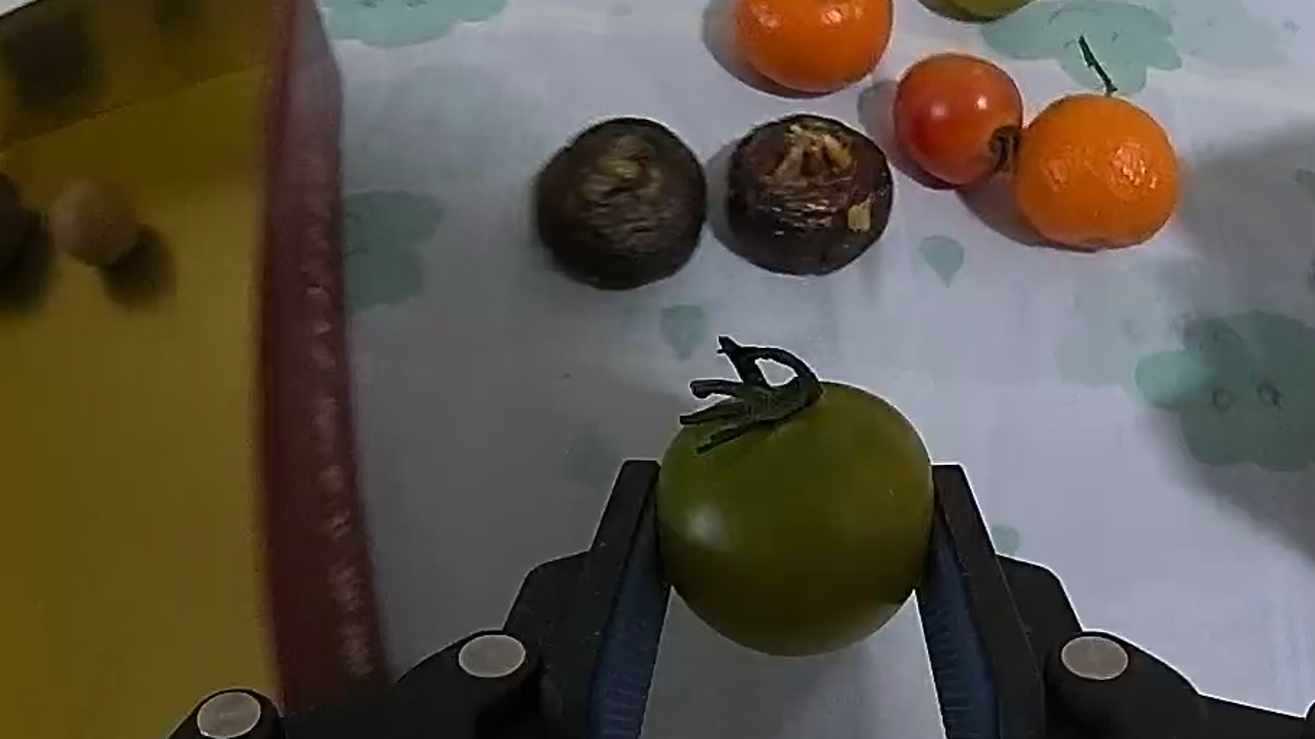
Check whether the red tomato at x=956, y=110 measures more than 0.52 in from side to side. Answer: Yes
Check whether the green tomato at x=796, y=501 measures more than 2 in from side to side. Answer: No
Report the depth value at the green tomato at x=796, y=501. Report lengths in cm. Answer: Roughly 9.9 cm from the viewpoint.
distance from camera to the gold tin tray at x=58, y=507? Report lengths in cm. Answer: I'd estimate 15.1 cm.
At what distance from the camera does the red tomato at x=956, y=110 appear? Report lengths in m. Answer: About 0.205 m.
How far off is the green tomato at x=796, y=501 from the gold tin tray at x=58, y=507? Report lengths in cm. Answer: About 18.4 cm.
